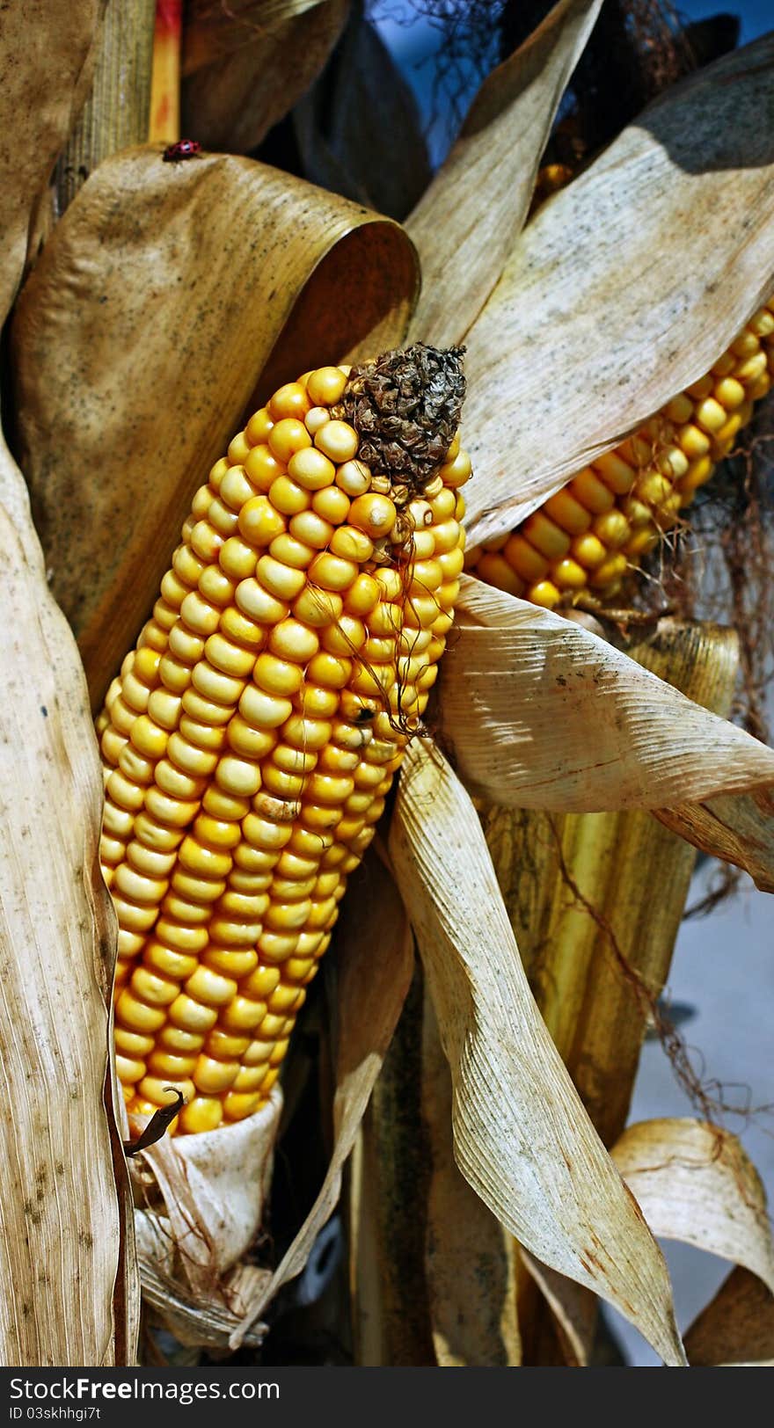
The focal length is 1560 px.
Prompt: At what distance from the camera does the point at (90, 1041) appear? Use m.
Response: Depth: 0.295 metres.

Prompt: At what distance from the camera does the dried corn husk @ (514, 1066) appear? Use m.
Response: Depth: 0.316 metres.

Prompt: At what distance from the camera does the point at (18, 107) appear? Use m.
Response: Depth: 0.318 metres.

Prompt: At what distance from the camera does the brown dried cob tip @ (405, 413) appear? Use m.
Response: Depth: 0.291 metres.

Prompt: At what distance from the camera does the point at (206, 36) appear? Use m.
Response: Depth: 0.377 metres.

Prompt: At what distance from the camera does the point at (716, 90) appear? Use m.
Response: Depth: 0.368 metres.

